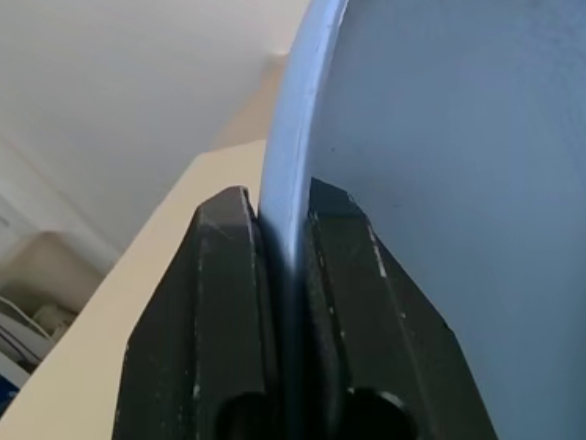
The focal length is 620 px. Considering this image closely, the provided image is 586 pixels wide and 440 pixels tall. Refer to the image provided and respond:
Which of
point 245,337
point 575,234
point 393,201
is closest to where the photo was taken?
point 245,337

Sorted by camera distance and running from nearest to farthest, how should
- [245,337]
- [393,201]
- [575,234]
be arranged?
1. [245,337]
2. [393,201]
3. [575,234]

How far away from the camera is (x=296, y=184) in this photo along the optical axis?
7.9 centimetres

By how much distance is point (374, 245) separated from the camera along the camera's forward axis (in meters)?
0.076

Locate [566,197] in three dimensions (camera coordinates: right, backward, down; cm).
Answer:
(7.6, -18.6, -0.7)

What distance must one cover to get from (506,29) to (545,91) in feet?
0.084

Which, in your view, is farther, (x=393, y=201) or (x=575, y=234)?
(x=575, y=234)

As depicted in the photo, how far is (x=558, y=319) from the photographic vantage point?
0.581 ft

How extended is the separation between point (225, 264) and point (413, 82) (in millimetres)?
81

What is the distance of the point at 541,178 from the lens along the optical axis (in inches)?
7.01

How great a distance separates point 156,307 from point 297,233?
0.064 feet

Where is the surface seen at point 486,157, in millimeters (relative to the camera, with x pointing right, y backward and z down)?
(47, -159, -16)

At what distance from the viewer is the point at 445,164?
0.146 meters

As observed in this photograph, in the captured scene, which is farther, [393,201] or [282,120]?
[393,201]

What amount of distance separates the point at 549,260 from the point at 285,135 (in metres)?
0.119

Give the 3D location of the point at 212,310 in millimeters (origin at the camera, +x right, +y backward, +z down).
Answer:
(-9, -67, 10)

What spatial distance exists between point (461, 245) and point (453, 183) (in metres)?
0.015

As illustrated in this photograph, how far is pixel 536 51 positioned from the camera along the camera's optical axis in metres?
0.174

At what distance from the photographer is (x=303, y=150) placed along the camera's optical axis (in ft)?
0.263

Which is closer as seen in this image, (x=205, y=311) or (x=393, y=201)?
(x=205, y=311)

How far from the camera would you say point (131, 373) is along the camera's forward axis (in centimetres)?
6.3

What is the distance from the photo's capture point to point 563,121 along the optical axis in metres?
0.185
